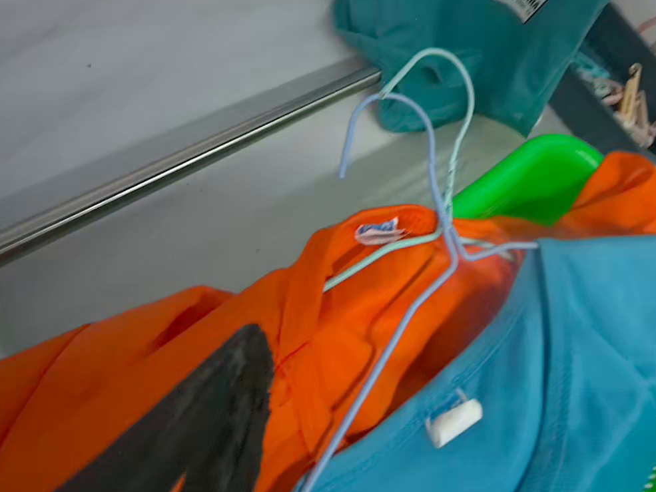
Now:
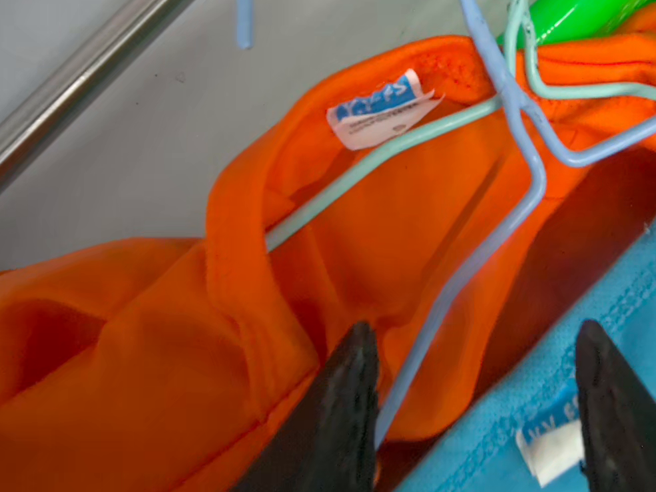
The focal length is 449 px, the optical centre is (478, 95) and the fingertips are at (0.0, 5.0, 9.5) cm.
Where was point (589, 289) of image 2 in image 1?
[466, 347]
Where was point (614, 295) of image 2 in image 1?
[477, 351]
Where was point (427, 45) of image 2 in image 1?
[405, 207]
